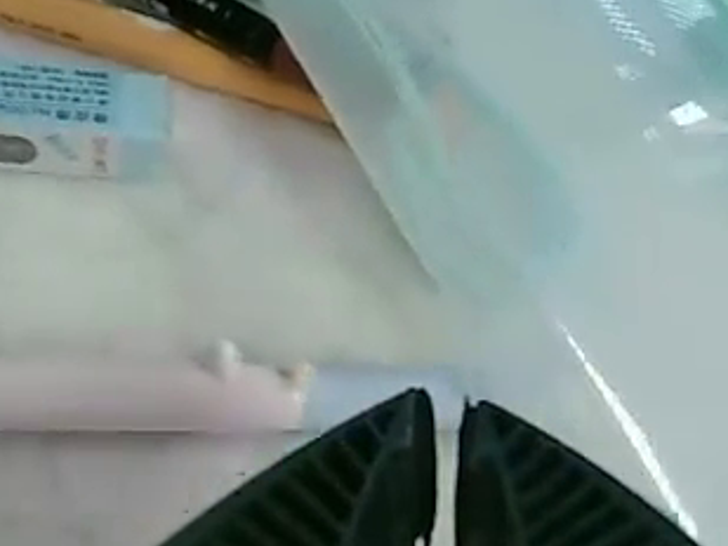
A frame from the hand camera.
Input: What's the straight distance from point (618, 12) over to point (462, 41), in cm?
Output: Around 5.0 cm.
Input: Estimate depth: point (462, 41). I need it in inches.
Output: 10.3 in.
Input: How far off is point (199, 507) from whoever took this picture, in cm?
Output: Roughly 19.1 cm from the viewpoint.
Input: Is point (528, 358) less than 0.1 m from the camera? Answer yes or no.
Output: no
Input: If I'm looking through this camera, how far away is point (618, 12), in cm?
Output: About 28.2 cm from the camera.
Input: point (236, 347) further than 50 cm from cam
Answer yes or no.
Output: no
